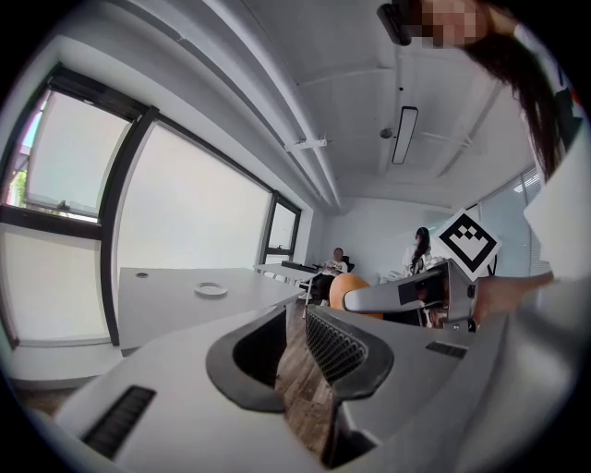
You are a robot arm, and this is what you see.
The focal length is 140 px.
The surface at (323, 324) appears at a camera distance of 3.2 inches.
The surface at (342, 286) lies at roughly 7.1 inches from the camera.
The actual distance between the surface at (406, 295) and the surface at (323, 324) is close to 3.8 inches.
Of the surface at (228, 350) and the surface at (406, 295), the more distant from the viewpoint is the surface at (406, 295).
